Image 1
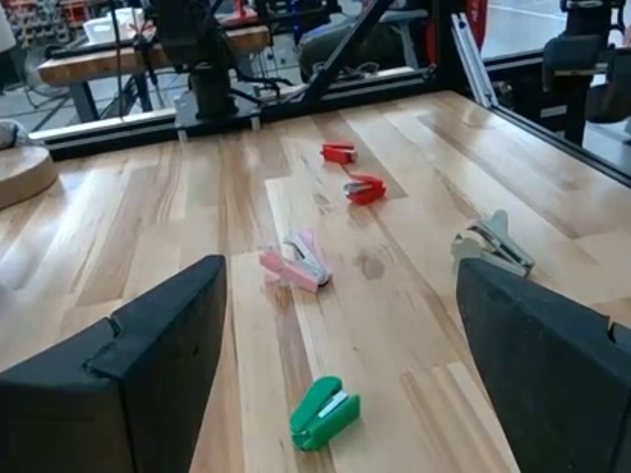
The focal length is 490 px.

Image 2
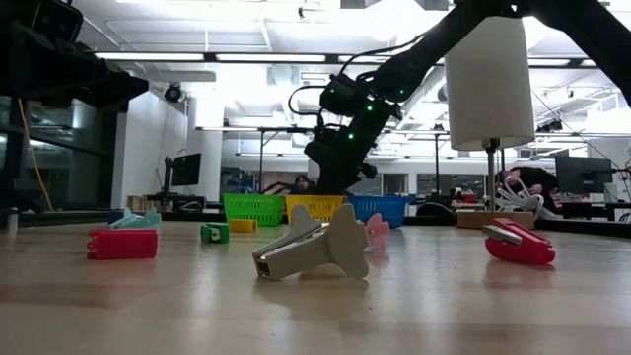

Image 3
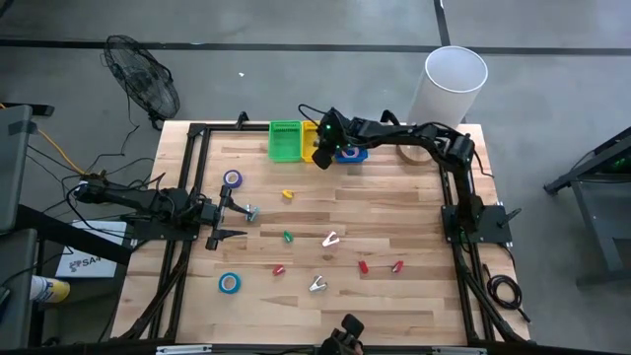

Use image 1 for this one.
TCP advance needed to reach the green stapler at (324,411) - 11.2 cm
